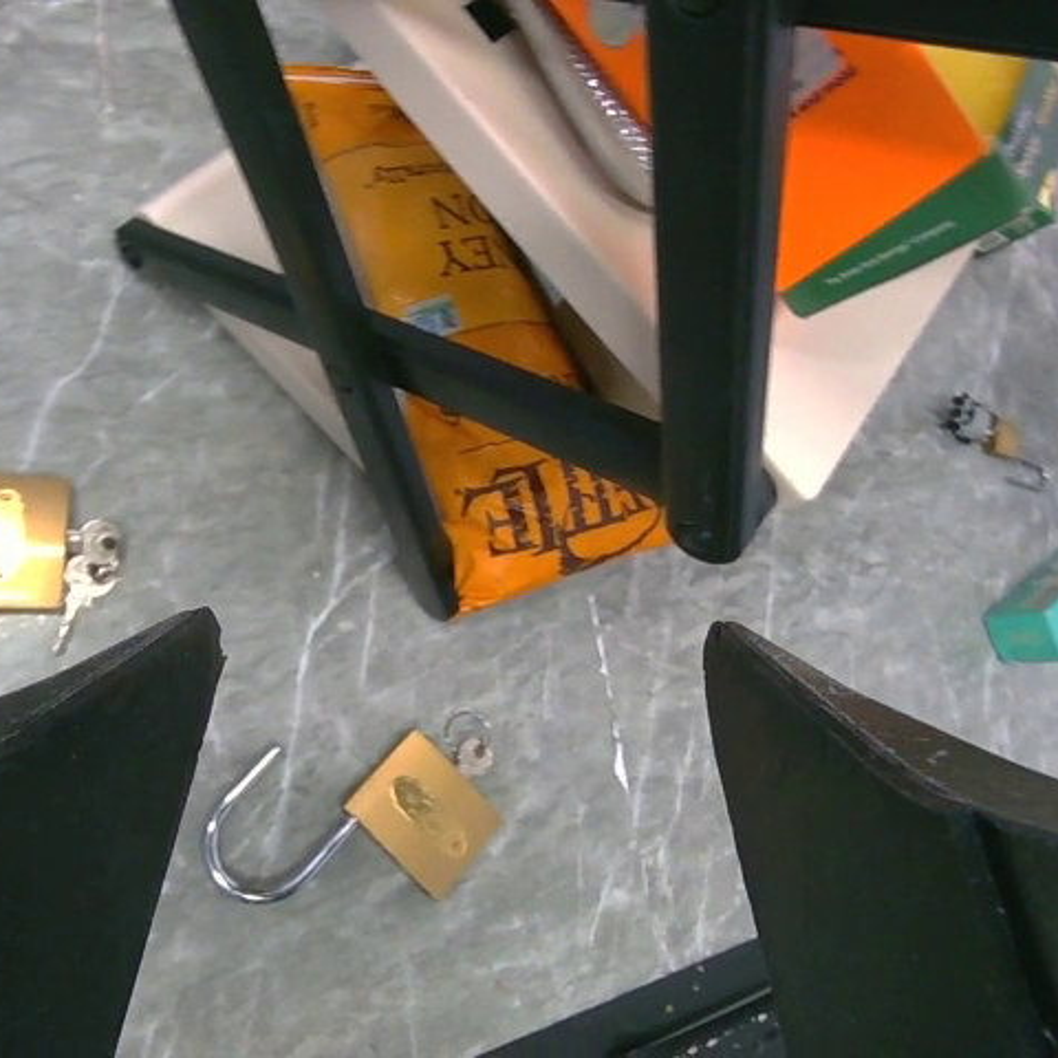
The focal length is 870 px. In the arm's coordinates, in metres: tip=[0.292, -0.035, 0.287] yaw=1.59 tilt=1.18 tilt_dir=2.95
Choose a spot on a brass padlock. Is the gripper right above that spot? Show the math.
Brass padlock: pixel (430, 816)
Where the gripper would land: (210, 703)
Offset right in the image: about 0.104 m
Offset up in the image: about -0.050 m
Image right, in the arm's axes = (cos(yaw), sin(yaw)) = (cos(1.59), sin(1.59)) = (-0.019, 1.000)
Image up, in the arm's axes = (-sin(yaw), cos(yaw)) = (-1.000, -0.019)
Move = offset right * image right + offset up * image up = 0.104 * (-0.019, 1.000) + (-0.050) * (-1.000, -0.019) = (0.048, 0.105) m
Target = tip + move = (0.292, -0.035) + (0.048, 0.105) = (0.340, 0.070) m
Length of the move = sqrt(0.048^2 + 0.105^2) = 0.115 m
Lined up (within 0.02 m)? 0.115 >= 0.02, so no
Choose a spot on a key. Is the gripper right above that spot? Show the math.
Key: pixel (91, 583)
Where the gripper would land: (210, 703)
Offset right in the image: about -0.056 m
Offset up in the image: about 0.049 m
Image right, in the arm's axes = (cos(yaw), sin(yaw)) = (cos(1.59), sin(1.59)) = (-0.019, 1.000)
Image up, in the arm's axes = (-sin(yaw), cos(yaw)) = (-1.000, -0.019)
Move = offset right * image right + offset up * image up = -0.056 * (-0.019, 1.000) + 0.049 * (-1.000, -0.019) = (-0.048, -0.057) m
Target = tip + move = (0.292, -0.035) + (-0.048, -0.057) = (0.244, -0.092) m
Length of the move = sqrt((-0.048)^2 + (-0.057)^2) = 0.075 m
Lined up (within 0.02 m)? 0.075 >= 0.02, so no
